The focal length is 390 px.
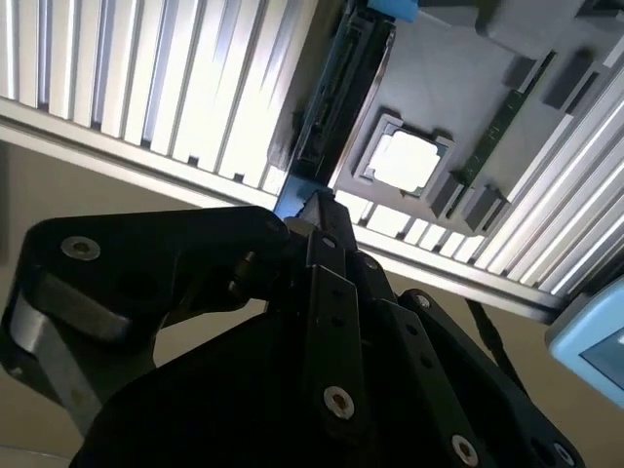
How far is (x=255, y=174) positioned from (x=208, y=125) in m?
0.057

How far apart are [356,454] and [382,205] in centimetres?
29.9

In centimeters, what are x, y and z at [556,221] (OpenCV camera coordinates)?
(22.5, -0.9, 35.0)

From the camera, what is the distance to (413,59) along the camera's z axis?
0.273 meters

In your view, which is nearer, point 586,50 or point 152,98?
point 586,50

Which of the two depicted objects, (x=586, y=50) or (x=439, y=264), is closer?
(x=586, y=50)

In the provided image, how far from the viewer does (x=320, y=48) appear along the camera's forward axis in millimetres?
278

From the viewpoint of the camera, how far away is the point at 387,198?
0.343 m

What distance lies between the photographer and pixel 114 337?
6.6 centimetres

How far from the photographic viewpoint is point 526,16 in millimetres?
144

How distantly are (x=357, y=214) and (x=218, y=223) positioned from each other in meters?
0.271

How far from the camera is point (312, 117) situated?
15.7cm

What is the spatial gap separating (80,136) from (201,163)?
104 mm

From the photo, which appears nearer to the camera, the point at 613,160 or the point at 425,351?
the point at 425,351

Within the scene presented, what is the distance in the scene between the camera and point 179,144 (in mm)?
329

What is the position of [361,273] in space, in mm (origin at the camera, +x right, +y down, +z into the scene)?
(16, 13, 118)

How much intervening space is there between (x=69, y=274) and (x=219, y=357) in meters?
0.030

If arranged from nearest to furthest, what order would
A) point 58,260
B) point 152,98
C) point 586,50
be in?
point 58,260
point 586,50
point 152,98

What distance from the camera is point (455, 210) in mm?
321

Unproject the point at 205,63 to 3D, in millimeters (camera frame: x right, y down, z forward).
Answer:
(-80, -128, 292)

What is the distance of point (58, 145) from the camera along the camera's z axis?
328mm

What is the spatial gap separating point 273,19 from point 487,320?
0.371m

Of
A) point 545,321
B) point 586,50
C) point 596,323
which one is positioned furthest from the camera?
point 545,321
